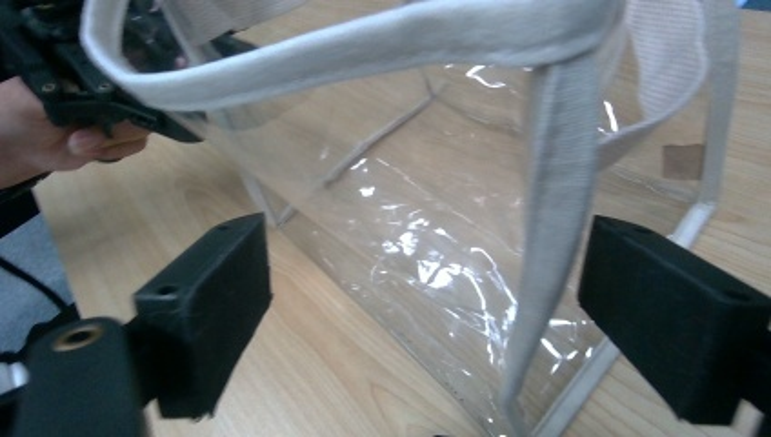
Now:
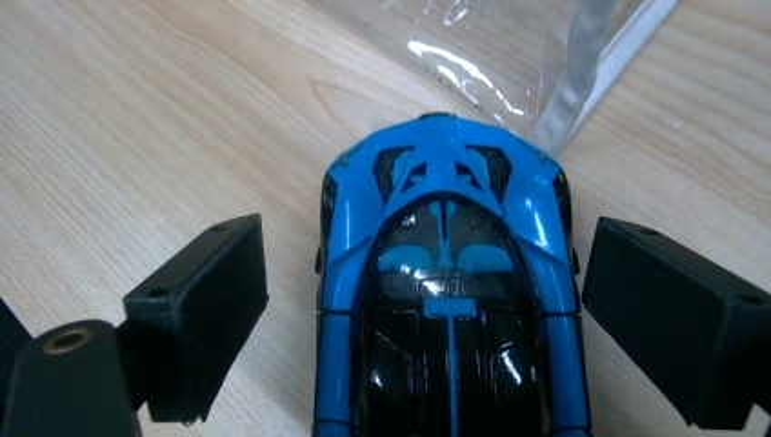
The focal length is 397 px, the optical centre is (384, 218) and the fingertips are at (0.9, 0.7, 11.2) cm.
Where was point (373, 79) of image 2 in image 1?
[411, 386]
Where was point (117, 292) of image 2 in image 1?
out of view
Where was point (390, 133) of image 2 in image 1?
out of view
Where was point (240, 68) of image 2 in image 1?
[327, 367]
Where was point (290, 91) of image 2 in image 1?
[356, 390]
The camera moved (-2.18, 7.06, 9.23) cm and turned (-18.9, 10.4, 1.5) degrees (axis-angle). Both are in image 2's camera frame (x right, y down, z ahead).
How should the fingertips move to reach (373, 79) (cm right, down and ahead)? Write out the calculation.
Same point in image 1: (411, 386)
Lens distortion: small
Without the rotation = (411, 386) rotated by (18.9, -10.4, -1.5) degrees = (341, 246)
Disparity in y = 246 − 79 = 167 px
Pixels from centre = 246 − 218 = 28 px
Depth = (focal length × move down − pixels from centre × move ahead) ÷ disparity = (397 × 7.06 − 28 × 9.23) ÷ 167 = (2802.82 − 258.44) ÷ 167 = 2544.38 ÷ 167 = 15.2 cm
Right of the camera = (x − centre x) × depth ÷ focal length = (373 − 384) × 15.2 ÷ 397 = -0.4 cm
Down from the camera = (y − centre y) × depth ÷ focal length = (79 − 218) × 15.2 ÷ 397 = -5.3 cm
Offset = (right, down, depth) − fingertips = (-0.4, -5.3, 15.2) − (0.9, 0.7, 11.2) = (-1.3, -6.0, 4.0) cm
Between the fingers? no
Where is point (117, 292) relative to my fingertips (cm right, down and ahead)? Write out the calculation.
Same point in image 1: out of view, so can't triangulate
Depth by eye ≈ 12.9 cm
Right of the camera = (x − centre x) × depth ÷ focal length = (117 − 384) × 12.9 ÷ 397 = -8.7 cm
Down from the camera = (y − centre y) × depth ÷ focal length = (292 − 218) × 12.9 ÷ 397 = 2.4 cm
Offset = (right, down, depth) − fingertips = (-8.7, 2.4, 12.9) − (0.9, 0.7, 11.2) = (-9.6, 1.7, 1.7) cm
Between the fingers? no
